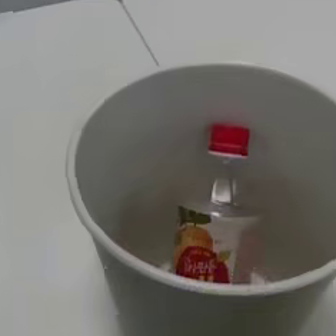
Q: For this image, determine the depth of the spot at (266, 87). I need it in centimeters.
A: 43.8 centimeters
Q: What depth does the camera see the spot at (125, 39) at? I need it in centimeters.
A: 85.2 centimeters
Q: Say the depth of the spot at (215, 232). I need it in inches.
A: 17.0 inches
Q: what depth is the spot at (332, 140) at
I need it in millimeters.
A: 419 millimeters
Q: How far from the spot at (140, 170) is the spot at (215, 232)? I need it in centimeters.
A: 8.3 centimeters
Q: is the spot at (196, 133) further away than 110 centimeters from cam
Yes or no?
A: No
